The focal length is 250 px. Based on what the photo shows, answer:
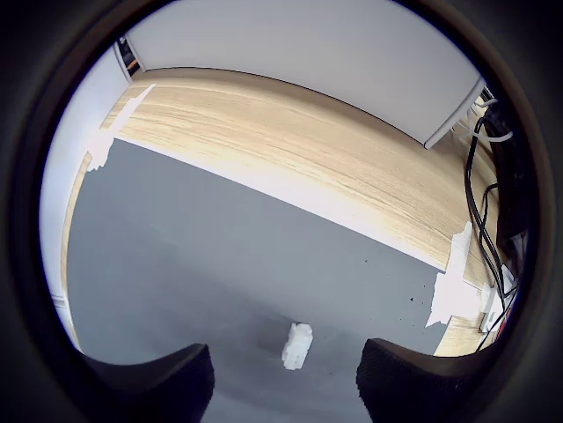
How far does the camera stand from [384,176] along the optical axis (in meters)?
0.160

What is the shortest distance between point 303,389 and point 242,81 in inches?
9.77

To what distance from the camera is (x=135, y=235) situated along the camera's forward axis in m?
0.152

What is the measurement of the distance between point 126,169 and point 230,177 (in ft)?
0.339

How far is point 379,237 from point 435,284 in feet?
0.210

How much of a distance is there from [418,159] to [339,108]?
0.245ft

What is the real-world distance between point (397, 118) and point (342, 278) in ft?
0.406

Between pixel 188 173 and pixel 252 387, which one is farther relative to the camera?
pixel 188 173

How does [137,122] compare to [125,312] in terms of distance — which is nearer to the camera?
[125,312]

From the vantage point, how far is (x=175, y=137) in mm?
169

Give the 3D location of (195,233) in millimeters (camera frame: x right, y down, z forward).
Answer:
(-57, 10, 152)

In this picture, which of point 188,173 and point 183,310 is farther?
point 188,173

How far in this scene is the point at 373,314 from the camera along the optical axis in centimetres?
13.9

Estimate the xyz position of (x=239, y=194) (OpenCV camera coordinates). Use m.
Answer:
(-0.028, -0.015, 0.158)

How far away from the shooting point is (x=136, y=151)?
0.169m

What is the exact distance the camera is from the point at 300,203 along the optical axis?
156mm

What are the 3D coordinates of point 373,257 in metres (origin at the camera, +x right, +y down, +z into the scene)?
(0.056, 0.025, 0.148)

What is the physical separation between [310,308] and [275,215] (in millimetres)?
61

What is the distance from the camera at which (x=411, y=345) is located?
0.131 m

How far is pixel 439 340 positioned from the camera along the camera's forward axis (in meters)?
0.129

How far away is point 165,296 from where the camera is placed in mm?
142
